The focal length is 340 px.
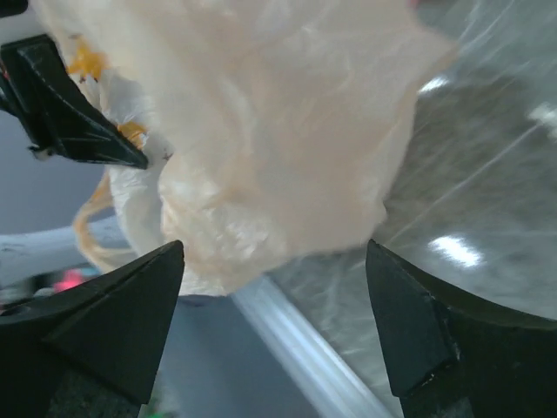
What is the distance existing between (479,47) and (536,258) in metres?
0.201

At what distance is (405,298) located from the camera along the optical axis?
4.00 inches

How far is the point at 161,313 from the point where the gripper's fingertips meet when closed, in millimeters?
51

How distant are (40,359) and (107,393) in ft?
0.102

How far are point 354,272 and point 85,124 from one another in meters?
0.332

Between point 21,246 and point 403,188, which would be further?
point 21,246

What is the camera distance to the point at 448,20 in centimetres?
34.4

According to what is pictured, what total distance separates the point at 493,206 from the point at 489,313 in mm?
284

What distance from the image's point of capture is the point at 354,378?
1.419 feet

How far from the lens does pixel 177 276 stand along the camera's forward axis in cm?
14.3

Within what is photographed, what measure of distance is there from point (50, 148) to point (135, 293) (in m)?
0.277

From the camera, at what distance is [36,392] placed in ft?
0.216

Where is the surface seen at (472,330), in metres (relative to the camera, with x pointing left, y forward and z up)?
(-0.036, 0.065, -0.023)

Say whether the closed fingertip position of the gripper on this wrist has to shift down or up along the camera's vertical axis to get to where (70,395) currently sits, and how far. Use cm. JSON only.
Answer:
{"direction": "down", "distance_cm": 2.3}

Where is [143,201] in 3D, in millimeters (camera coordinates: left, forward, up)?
(135, 323, 5)

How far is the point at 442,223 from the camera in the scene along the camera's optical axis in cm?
35.1

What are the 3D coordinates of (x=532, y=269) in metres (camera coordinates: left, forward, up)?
(-0.215, 0.294, -0.054)

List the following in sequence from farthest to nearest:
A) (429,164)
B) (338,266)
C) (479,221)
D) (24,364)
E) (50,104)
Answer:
(338,266) → (429,164) → (479,221) → (50,104) → (24,364)

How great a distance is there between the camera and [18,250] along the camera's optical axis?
49.1cm

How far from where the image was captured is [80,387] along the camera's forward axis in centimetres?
7.7

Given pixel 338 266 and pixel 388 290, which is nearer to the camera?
pixel 388 290

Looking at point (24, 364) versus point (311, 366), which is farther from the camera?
point (311, 366)

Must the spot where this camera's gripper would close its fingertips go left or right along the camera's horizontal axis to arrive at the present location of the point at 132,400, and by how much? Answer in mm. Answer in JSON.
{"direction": "left", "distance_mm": 41}

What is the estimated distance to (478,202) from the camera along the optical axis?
0.326m

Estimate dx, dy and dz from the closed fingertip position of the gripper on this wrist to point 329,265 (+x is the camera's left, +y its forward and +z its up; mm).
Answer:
(-65, 314, -60)

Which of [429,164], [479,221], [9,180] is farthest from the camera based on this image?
[9,180]

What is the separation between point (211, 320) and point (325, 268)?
13.14 inches
